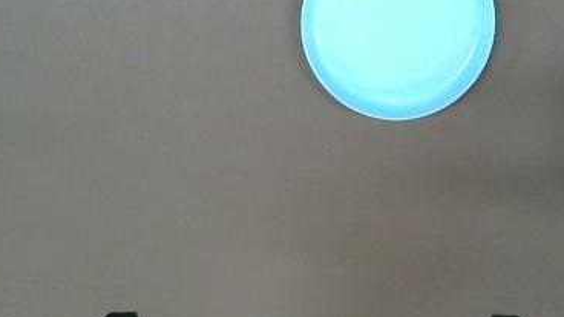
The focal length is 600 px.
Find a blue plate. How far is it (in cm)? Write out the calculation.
Location: (399, 19)
Endpoints: (302, 22), (494, 22)
Apparent size = 494 − 302 = 192 px
Actual size ≈ 18.4 cm
Distance from the camera = focal length × actual size / apparent size = 600 × 18.4 / 192 = 57.5 cm
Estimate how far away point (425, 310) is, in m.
0.653
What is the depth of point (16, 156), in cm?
63.5
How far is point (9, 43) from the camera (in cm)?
60.8
